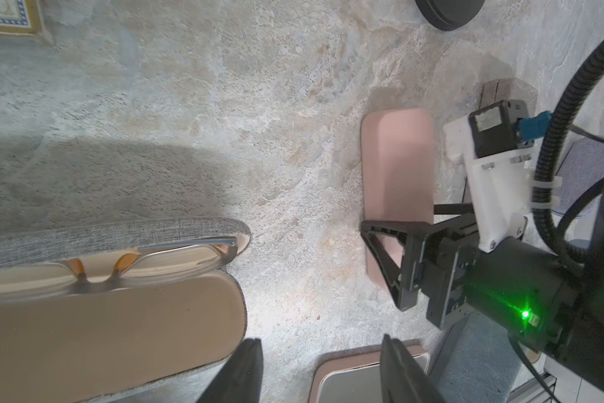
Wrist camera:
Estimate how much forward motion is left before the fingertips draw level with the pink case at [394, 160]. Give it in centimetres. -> roughly 16.3 cm
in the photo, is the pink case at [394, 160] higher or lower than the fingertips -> higher
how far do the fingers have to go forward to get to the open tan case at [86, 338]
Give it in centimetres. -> roughly 4.4 cm
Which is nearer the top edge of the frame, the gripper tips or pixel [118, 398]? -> the gripper tips
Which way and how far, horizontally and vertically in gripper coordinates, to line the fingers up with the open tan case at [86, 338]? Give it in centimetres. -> left: 13.4 cm; down: 5.4 cm
